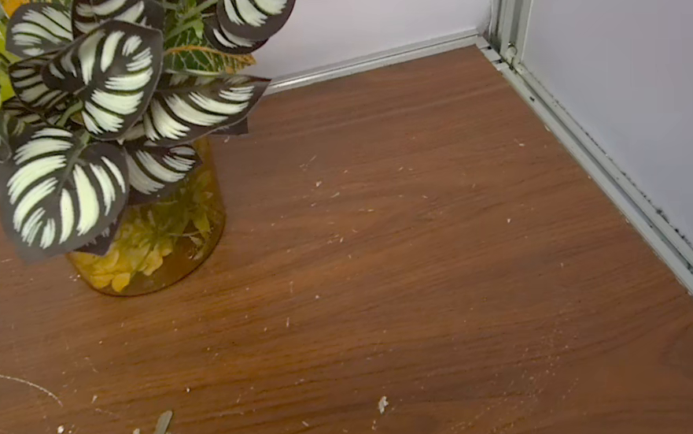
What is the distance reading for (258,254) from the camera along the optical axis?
45.5 cm

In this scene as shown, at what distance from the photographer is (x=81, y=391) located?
0.375 m

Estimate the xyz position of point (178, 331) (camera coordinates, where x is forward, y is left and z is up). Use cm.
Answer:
(40.7, 13.4, -8.5)

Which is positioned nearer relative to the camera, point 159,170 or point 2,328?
point 159,170

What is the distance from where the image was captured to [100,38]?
20.8cm

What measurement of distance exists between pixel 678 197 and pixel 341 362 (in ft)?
1.052

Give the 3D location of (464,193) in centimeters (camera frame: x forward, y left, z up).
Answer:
(49.2, -10.0, 2.1)

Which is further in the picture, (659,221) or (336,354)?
(659,221)

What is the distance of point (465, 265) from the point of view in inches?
17.25

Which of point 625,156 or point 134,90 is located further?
point 625,156

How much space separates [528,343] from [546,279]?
0.057 m

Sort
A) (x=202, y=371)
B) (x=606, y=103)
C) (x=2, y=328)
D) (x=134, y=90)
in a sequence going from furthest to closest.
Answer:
(x=606, y=103) → (x=2, y=328) → (x=202, y=371) → (x=134, y=90)

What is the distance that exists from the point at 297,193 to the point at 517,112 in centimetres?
23.5

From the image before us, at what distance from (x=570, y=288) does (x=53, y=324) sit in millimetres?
406

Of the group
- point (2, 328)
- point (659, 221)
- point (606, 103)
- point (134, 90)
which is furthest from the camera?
point (606, 103)

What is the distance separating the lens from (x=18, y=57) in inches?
8.31

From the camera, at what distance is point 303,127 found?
1.875 ft

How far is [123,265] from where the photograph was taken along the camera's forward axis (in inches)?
15.85

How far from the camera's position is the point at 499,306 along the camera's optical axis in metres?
0.412

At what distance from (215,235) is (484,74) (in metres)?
0.347

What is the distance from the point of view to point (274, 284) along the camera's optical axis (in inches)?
17.06

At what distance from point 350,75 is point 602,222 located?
30.5 cm

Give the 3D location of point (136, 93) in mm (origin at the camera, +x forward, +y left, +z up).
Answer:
(220, 93, 51)
